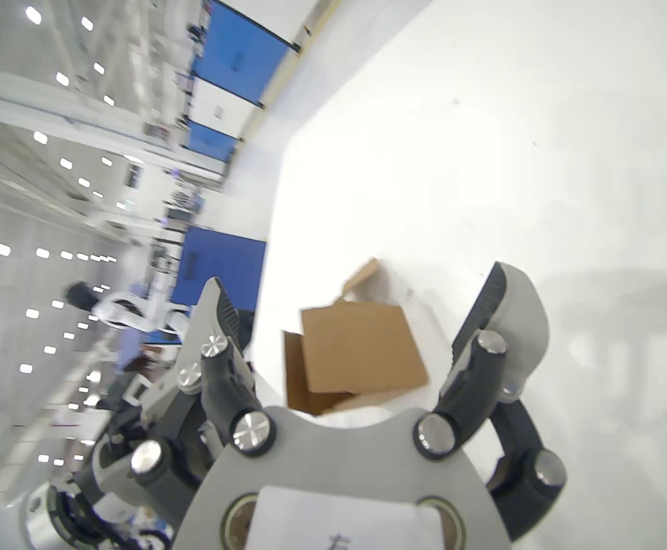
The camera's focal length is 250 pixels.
Does the carton located at (359,347) lie farther from the camera than the point at (379,124)? Answer: No.
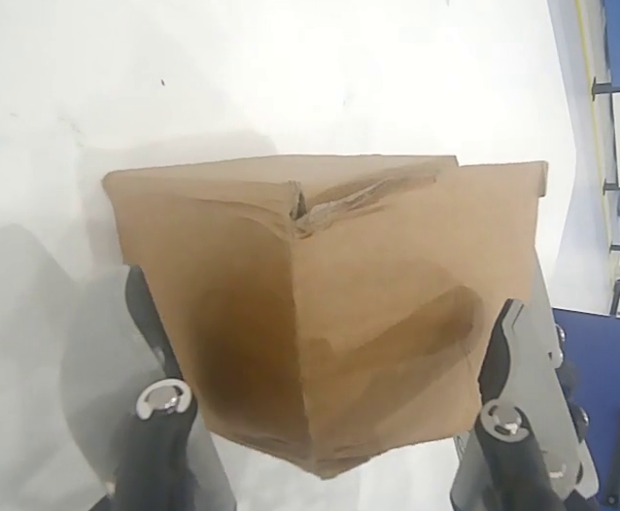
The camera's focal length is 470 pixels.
Does the point at (334,220) lie farther from the camera than the point at (447,136)? Answer: No.
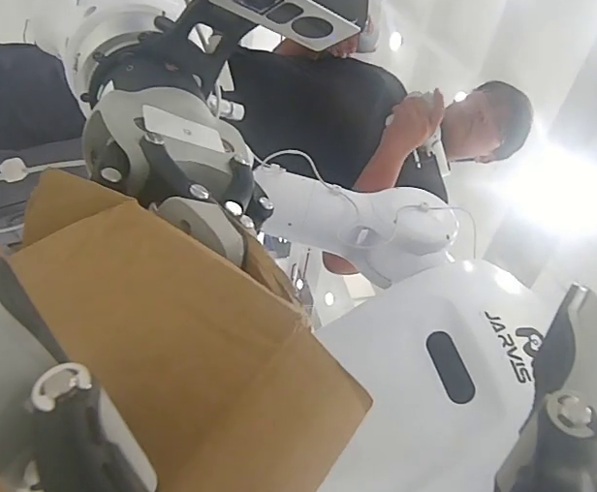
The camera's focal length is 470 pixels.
Does the carton located at (177,352) lie farther from the camera than the point at (565,451)? Answer: Yes.
